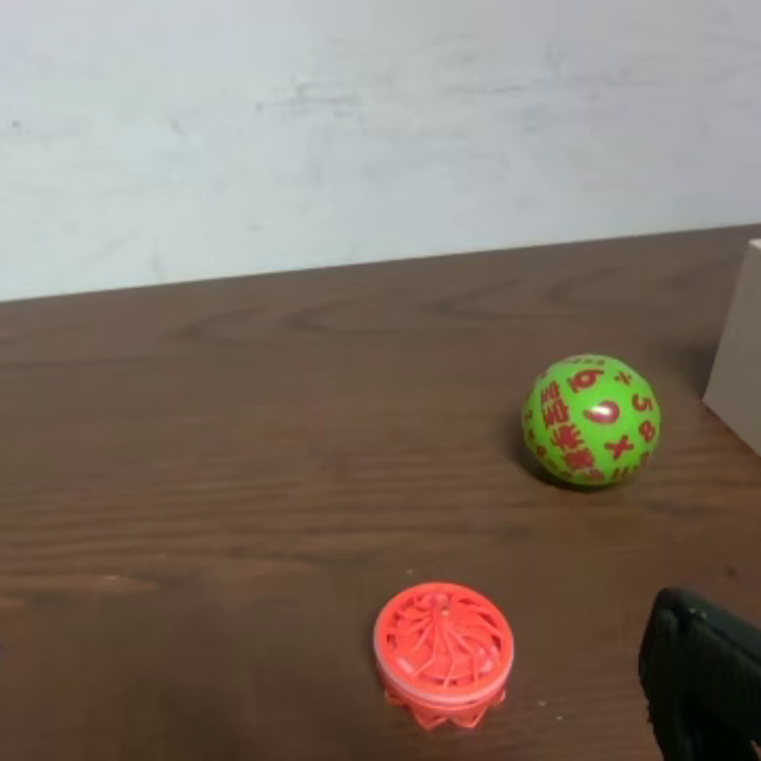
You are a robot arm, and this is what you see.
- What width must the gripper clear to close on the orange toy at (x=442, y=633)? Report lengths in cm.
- 5.0 cm
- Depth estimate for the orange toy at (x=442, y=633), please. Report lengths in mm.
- 260 mm
